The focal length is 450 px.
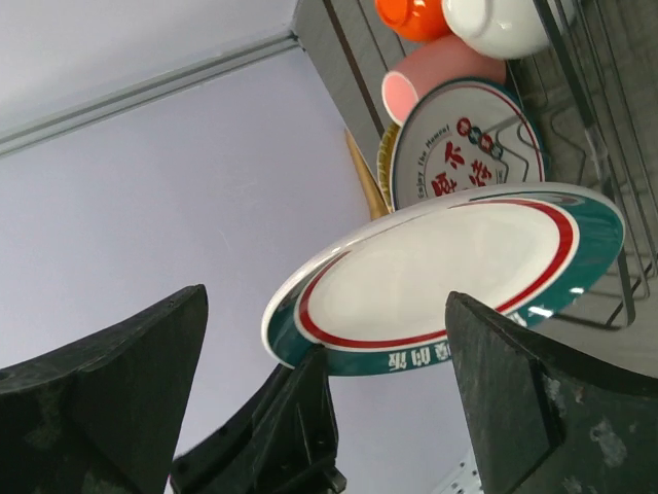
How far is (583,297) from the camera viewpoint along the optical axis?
520 mm

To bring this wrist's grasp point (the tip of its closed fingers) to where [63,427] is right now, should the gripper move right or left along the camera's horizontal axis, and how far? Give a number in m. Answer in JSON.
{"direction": "left", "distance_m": 0.040}

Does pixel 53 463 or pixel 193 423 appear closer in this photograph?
pixel 53 463

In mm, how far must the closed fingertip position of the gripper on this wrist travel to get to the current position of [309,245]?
730

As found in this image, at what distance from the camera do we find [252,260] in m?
0.845

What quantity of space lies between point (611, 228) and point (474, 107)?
9.35 inches

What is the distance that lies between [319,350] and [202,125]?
0.689 m

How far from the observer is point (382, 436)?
85.9 centimetres

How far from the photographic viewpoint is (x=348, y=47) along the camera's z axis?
2.350ft

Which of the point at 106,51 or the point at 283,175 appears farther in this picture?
the point at 283,175

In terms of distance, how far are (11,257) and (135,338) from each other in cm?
80.7

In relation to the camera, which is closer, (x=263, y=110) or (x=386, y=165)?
(x=386, y=165)

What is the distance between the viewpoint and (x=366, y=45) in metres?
0.669

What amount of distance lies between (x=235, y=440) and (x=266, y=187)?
2.101 ft

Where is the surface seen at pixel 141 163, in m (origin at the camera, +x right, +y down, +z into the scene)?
(-0.344, -0.154, 0.816)

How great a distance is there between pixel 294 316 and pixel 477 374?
147 mm

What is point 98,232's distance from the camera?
780 mm

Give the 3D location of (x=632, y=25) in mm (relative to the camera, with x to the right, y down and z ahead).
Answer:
(237, -173, 341)

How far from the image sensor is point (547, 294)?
0.273 m

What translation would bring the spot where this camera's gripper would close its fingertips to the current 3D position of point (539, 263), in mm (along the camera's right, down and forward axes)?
(125, -7, 109)

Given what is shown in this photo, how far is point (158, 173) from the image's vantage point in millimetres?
821

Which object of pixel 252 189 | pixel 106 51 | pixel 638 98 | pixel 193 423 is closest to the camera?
pixel 638 98

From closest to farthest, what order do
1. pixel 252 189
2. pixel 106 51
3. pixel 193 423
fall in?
pixel 106 51
pixel 193 423
pixel 252 189

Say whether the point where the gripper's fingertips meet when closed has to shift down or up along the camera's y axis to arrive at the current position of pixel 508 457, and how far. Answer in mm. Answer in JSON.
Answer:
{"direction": "down", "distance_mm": 28}

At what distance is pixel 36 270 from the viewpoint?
747mm

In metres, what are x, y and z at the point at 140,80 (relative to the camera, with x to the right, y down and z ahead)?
(-0.344, -0.303, 0.809)

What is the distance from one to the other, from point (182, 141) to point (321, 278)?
2.296ft
